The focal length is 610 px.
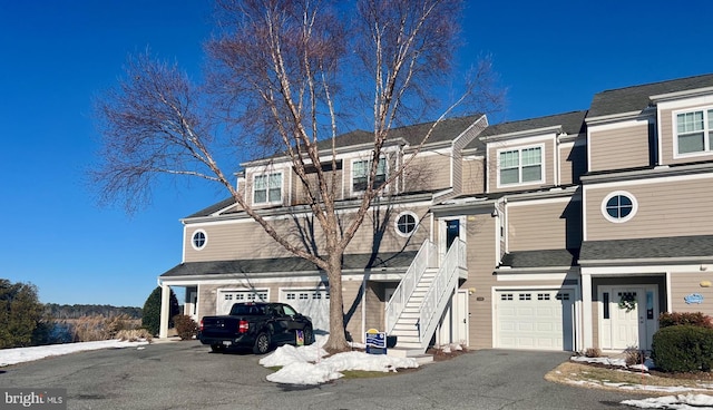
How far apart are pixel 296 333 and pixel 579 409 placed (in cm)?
1137

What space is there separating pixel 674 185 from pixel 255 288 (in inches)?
625

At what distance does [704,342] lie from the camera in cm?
1375

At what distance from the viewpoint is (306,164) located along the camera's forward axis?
27469 mm

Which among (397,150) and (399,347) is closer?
(399,347)

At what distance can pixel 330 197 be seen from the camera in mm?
19297

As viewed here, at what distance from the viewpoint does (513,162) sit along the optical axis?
23750mm

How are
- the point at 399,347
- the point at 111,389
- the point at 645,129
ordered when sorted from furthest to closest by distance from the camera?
1. the point at 645,129
2. the point at 399,347
3. the point at 111,389

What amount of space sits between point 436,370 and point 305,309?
982 cm

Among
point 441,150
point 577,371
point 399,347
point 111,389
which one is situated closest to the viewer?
point 111,389

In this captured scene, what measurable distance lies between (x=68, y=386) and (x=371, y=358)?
6779 mm

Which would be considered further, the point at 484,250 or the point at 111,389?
the point at 484,250

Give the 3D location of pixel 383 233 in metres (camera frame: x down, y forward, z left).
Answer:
(1.09, 23.55, -1.05)

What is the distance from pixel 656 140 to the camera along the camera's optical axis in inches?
776

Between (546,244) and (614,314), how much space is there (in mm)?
3467

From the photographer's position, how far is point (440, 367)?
623 inches

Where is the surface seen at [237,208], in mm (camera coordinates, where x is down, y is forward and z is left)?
(183, 28797, 5575)

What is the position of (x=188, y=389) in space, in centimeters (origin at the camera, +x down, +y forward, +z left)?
(355, 1180, 323)

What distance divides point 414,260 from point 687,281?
7.82 metres

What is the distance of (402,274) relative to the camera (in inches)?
835

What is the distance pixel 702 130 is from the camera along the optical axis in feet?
61.5

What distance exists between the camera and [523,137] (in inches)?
929

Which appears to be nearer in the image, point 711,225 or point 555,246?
point 711,225
